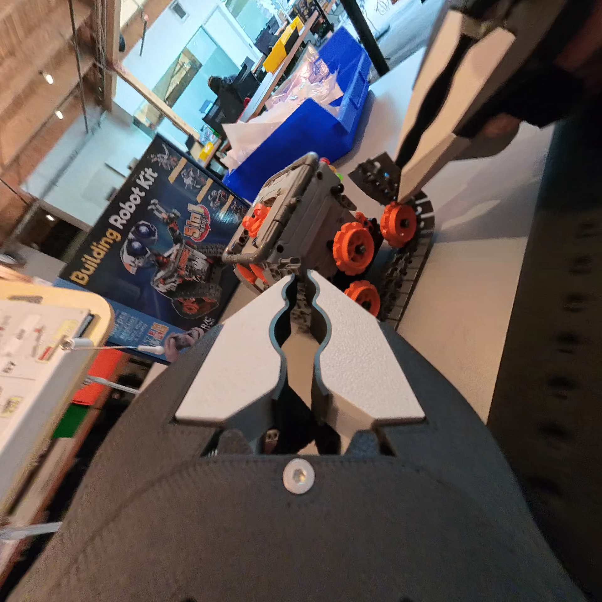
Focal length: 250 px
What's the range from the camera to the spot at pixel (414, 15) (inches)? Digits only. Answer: 100.0
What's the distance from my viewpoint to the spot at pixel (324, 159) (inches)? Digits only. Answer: 8.3
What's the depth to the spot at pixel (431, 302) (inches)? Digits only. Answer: 7.6
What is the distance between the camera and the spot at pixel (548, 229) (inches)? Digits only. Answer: 5.8
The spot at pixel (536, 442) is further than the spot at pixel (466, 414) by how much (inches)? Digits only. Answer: 1.8
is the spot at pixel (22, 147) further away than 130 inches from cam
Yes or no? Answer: Yes
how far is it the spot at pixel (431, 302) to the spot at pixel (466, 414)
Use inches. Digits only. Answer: 5.7
